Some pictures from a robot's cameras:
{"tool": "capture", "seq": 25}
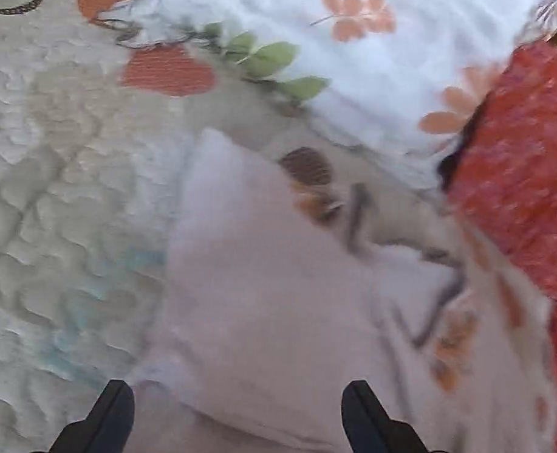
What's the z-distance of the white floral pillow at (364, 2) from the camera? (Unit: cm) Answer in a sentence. It's roughly 33.4 cm from the lens.
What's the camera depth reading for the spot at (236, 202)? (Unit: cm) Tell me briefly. Estimated at 26.1 cm.
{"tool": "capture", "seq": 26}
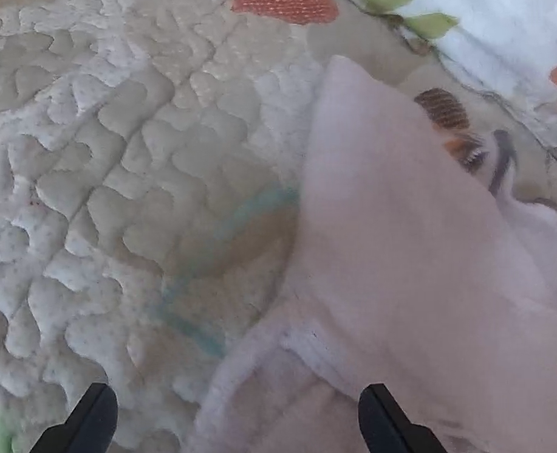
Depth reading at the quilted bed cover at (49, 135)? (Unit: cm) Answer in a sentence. I'd estimate 14.3 cm.
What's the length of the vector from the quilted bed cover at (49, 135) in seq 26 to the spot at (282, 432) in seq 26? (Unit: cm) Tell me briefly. approx 16.3 cm
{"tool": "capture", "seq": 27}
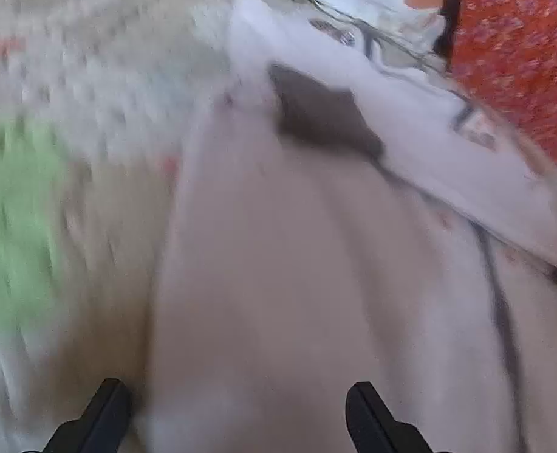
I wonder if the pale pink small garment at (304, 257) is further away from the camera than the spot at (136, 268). Yes
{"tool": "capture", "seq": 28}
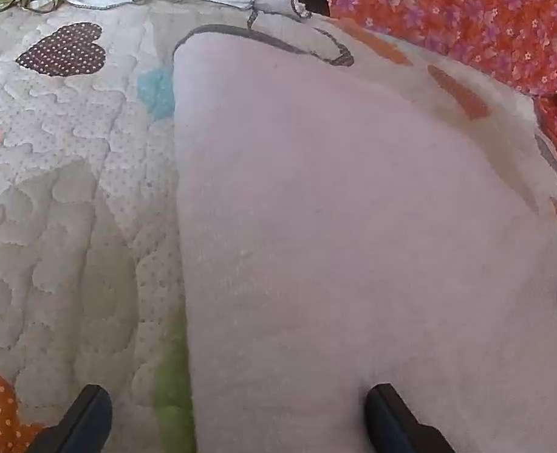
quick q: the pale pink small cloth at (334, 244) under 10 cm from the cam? No
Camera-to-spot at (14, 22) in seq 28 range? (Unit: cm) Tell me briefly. Approximately 23.0 cm.
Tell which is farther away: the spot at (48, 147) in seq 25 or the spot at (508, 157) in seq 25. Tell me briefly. The spot at (508, 157) in seq 25.
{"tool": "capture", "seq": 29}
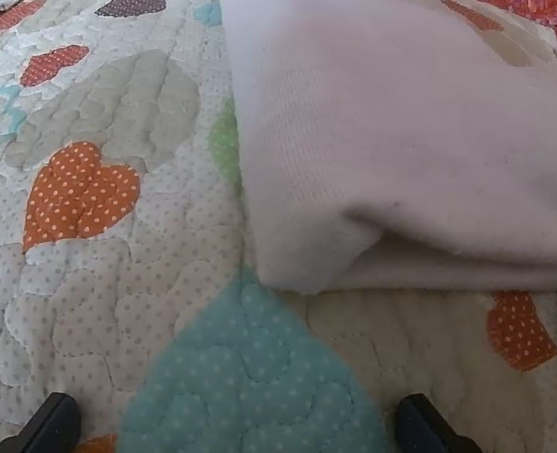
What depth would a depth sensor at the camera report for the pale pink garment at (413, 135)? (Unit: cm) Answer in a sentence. It's roughly 12.3 cm from the lens.
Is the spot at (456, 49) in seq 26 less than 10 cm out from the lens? No
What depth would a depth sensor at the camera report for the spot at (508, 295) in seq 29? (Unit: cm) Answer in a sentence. I'd say 13.2 cm.
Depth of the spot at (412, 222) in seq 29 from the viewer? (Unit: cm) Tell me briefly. About 10.0 cm.
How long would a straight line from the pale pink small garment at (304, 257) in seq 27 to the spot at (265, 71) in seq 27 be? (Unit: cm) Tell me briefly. Straight line: 17.0 cm.
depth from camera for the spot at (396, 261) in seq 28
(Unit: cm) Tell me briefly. Roughly 14.3 cm.
